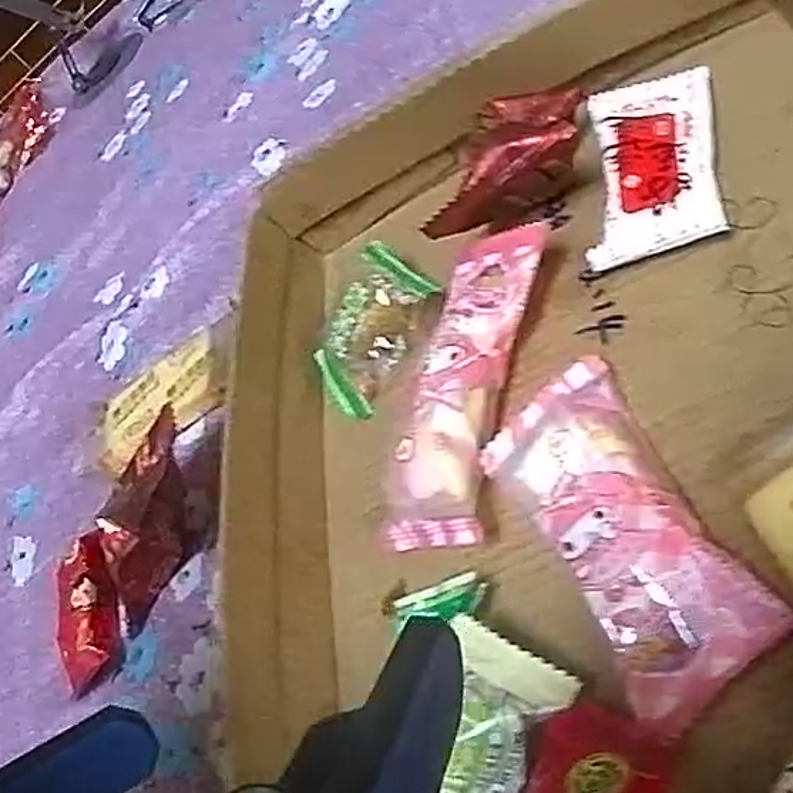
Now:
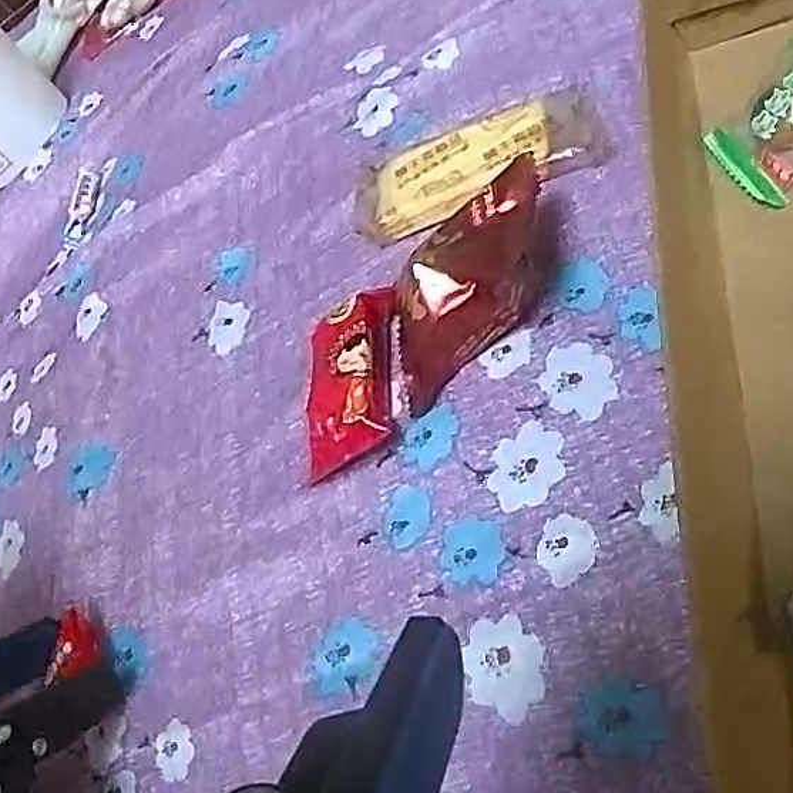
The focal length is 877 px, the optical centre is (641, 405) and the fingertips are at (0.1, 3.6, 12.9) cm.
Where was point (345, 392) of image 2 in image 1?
[77, 624]
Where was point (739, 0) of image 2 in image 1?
[347, 203]
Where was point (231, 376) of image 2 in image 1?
[26, 603]
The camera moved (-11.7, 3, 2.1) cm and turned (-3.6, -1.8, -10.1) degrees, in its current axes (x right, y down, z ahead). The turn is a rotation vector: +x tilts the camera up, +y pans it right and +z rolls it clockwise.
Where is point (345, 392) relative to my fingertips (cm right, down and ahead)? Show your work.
Same point in image 1: (77, 624)
Lens distortion: too large to triangulate
Depth by eye ≈ 25.1 cm
Right of the camera ≈ -8.8 cm
Down from the camera ≈ -0.4 cm
From the fingertips = (right, down, depth) − fingertips = (-8.8, -0.4, 25.1) − (0.1, 3.6, 12.9) = (-8.9, -4.0, 12.2) cm
Between the fingers? no
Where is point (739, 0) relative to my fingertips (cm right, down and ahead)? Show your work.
Same point in image 1: (347, 203)
Lens distortion: too large to triangulate
Depth by eye ≈ 28.0 cm
Right of the camera ≈ 3.4 cm
Down from the camera ≈ -14.1 cm
From the fingertips = (right, down, depth) − fingertips = (3.4, -14.1, 28.0) − (0.1, 3.6, 12.9) = (3.3, -17.7, 15.1) cm
Between the fingers? no
